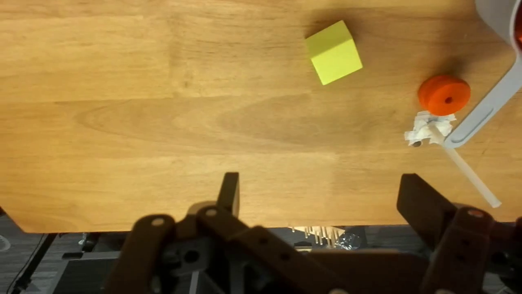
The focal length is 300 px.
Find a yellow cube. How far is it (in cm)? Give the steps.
Position in the image: (334, 55)
Endpoints: (323, 30), (344, 75)
Size in pixels = sqrt((344 - 323)**2 + (75 - 30)**2) = 50 px
Actual size ~ 4.0 cm
Distance from the camera = focal length * actual size / size in pixels = 300 * 4.0 / 50 = 24.0 cm
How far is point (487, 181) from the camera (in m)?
0.370
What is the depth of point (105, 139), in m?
0.316
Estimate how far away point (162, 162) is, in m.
0.340
